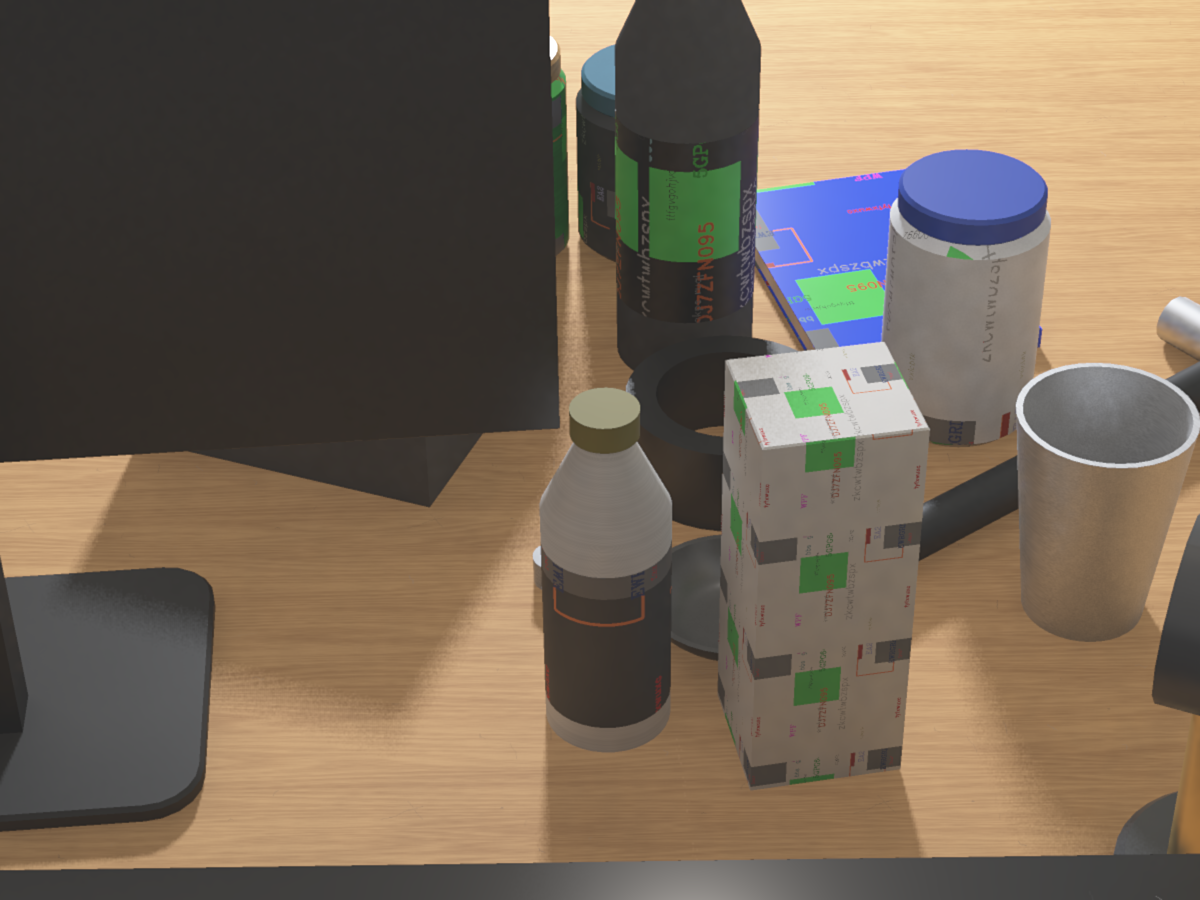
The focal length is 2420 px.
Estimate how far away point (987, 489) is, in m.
1.212
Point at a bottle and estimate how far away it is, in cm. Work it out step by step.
Position in the image: (606, 582)
Opposite edges: (541, 570), (671, 570)
Span in pixels = 671 - 541 = 130 px
Physical span ≈ 5.7 cm
Distance from the camera = focal length · physical span / span in pixels = 2420 · 5.7 / 130 = 106.1 cm
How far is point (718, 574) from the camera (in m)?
1.187
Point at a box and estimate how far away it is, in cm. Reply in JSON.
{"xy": [818, 561], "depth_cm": 100.4}
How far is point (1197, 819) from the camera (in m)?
0.954
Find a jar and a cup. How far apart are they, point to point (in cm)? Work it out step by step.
Jar: at (966, 289), depth ≈ 121.8 cm
Cup: at (1097, 506), depth ≈ 109.5 cm
Offset in the image plane ≈ 11.4 cm
Depth offset = 121.8 - 109.5 = 12.3 cm
Distance = √(offset in the image plane² + depth offset²) = √(11.4² + 12.3²) = 16.8 cm
